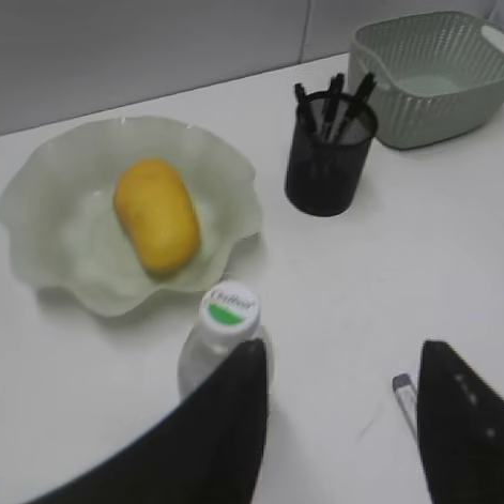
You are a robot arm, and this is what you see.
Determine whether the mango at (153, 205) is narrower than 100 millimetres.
yes
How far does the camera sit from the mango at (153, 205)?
0.456 metres
